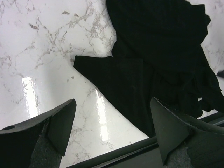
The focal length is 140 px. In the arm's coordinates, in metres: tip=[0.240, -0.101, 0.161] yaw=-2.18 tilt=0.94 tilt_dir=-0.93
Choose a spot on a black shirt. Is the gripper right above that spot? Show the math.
Black shirt: at (157, 52)
Spot straight below the gripper: (84, 93)
Gap right in the image ≈ 0.166 m
Gap up in the image ≈ 0.093 m
Image right, in the arm's axes = (cos(yaw), sin(yaw)) = (cos(-2.18), sin(-2.18)) = (-0.572, -0.820)
Image up, in the arm's axes = (-sin(yaw), cos(yaw)) = (0.820, -0.572)
Move = gap right · image right + gap up · image up = 0.166 · (-0.572, -0.820) + 0.093 · (0.820, -0.572) = (-0.019, -0.189) m
Target = tip + move = (0.240, -0.101) + (-0.019, -0.189) = (0.221, -0.290) m
Distance to move = √((-0.019)² + (-0.189)²) = 0.190 m
Lined up (within 0.02 m)? 0.190 ≥ 0.02, so no
